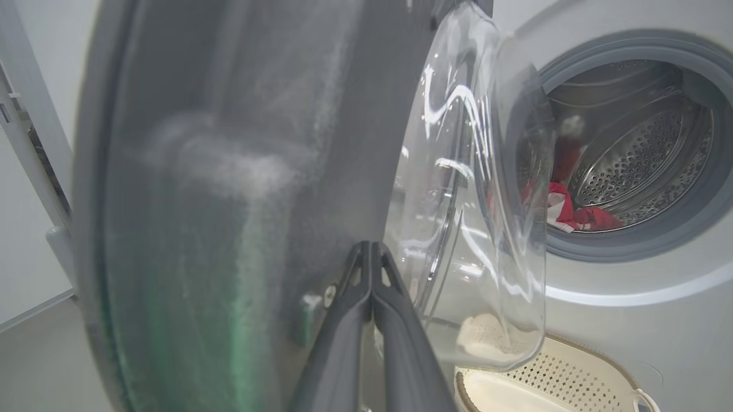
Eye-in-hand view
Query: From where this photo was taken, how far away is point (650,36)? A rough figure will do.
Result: It's about 11 inches away.
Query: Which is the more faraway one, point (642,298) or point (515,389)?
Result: Point (515,389) is more distant.
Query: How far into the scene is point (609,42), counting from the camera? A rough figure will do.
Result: Roughly 12 inches.
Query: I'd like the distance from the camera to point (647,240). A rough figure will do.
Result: The depth is 15 inches.
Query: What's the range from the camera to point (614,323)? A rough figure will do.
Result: 17 inches, roughly.
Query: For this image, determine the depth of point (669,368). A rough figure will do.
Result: 16 inches or so.
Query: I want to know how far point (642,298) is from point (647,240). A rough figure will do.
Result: It's about 4 inches.
